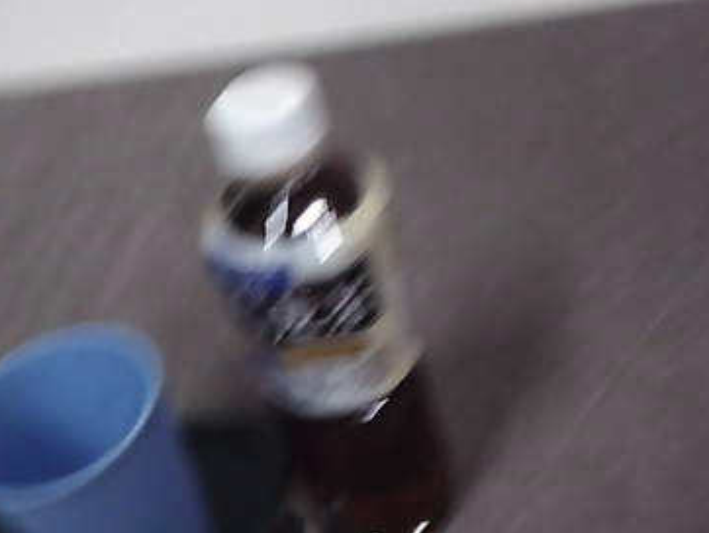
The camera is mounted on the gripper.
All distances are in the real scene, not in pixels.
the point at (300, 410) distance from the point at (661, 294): 9.1 in
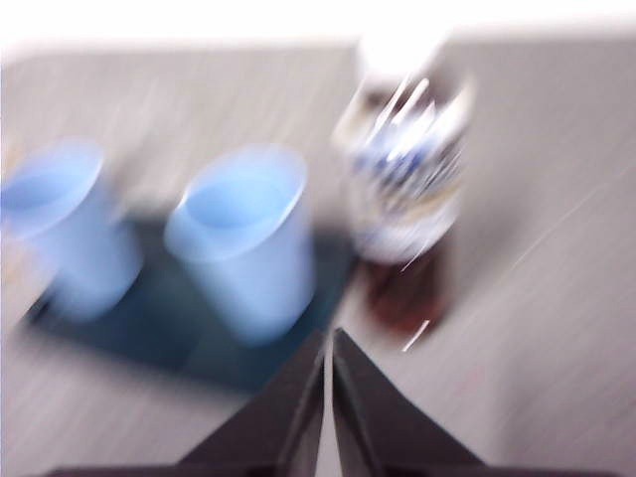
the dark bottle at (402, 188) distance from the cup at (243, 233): 6.4 in
